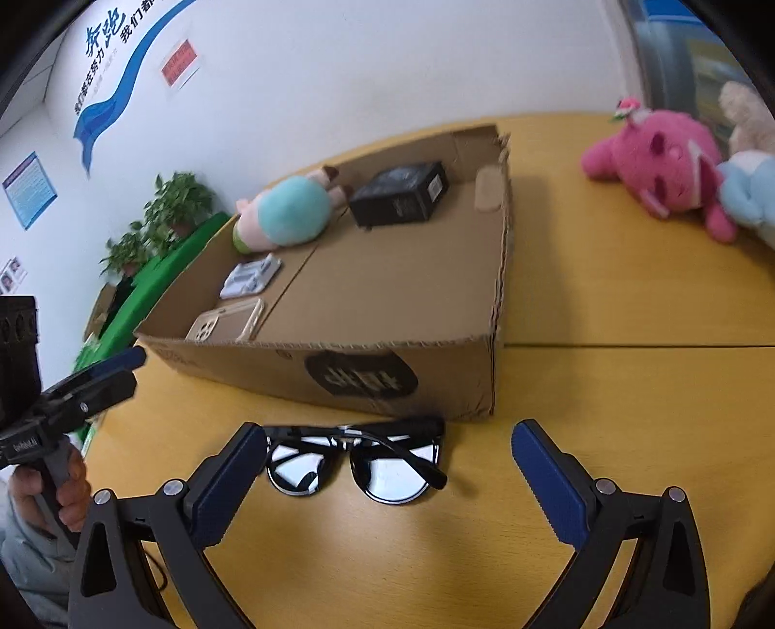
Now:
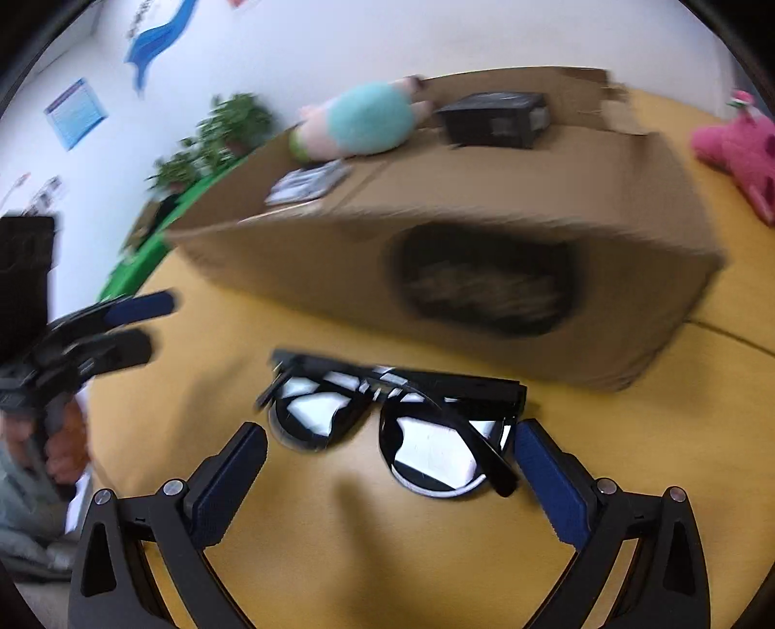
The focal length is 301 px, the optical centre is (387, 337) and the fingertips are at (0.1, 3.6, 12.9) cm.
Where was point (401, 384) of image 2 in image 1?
[358, 435]
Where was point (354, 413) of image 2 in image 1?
[331, 462]
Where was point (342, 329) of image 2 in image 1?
[297, 409]
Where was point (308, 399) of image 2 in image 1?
[295, 459]
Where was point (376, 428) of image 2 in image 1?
[349, 468]
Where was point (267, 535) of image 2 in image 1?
[280, 567]
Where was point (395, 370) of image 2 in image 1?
[351, 426]
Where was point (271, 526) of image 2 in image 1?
[283, 559]
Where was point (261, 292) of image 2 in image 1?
[228, 383]
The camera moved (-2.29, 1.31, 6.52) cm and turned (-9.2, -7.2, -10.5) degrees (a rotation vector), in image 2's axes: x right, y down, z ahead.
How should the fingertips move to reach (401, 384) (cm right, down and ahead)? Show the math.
In image 1: (358, 435)
Lens distortion: too large to triangulate
Depth by eye ≈ 12.5 cm
Right of the camera = (x - centre x) · depth / focal length = (401 - 387) · 12.5 / 301 = 0.6 cm
Down from the camera = (y - centre y) · depth / focal length = (384 - 337) · 12.5 / 301 = 2.0 cm
Offset = (right, down, depth) - fingertips = (0.6, 2.0, 12.5) - (0.1, 3.6, 12.9) = (0.5, -1.6, -0.4) cm
Is that point where the fingertips would close? maybe
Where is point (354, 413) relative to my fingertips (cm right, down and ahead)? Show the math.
In image 1: (331, 462)
Lens distortion: too large to triangulate
Depth by eye ≈ 13.5 cm
Right of the camera = (x - centre x) · depth / focal length = (354 - 387) · 13.5 / 301 = -1.5 cm
Down from the camera = (y - centre y) · depth / focal length = (413 - 337) · 13.5 / 301 = 3.4 cm
Offset = (right, down, depth) - fingertips = (-1.5, 3.4, 13.5) - (0.1, 3.6, 12.9) = (-1.6, -0.2, 0.6) cm
Is that point where the fingertips would close? maybe
